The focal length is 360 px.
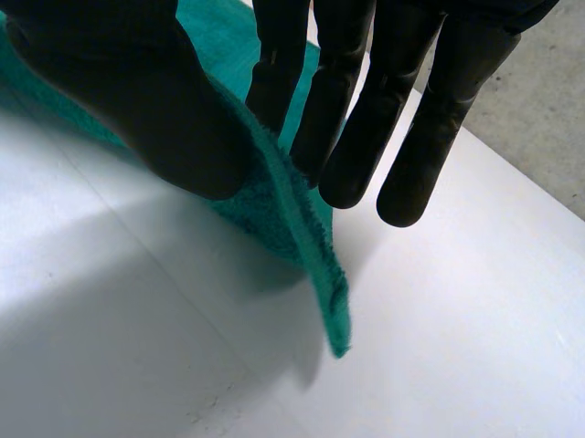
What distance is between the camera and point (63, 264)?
109mm

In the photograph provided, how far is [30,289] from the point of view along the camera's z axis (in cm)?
10.0

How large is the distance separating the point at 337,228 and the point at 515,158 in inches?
18.06

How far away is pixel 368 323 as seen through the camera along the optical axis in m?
0.155

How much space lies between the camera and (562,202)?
0.505m

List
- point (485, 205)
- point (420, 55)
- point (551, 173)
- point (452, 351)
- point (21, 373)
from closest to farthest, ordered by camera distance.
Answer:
point (21, 373)
point (420, 55)
point (452, 351)
point (485, 205)
point (551, 173)

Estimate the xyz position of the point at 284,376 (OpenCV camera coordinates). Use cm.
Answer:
(-0.2, 5.4, 12.0)

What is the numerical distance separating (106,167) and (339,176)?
3.54 inches

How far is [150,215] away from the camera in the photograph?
0.442 feet

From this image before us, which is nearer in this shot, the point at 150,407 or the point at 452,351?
the point at 150,407

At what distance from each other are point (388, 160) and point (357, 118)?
17.7cm

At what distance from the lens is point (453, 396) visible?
15.0cm

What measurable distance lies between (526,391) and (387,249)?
9.6cm

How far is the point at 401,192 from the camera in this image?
115 millimetres

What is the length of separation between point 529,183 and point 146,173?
1.713ft

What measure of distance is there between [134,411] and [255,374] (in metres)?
0.037

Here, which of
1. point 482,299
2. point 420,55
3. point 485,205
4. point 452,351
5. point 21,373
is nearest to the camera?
point 21,373

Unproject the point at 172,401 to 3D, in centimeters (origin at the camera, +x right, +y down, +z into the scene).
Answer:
(-3.2, 5.1, 9.9)

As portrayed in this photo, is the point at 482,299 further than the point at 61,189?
Yes

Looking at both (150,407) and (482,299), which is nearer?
(150,407)

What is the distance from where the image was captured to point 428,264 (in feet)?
0.688

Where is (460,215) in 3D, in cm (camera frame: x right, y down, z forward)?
(13.6, 0.0, 28.5)

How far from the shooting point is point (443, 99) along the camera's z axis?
11.1cm
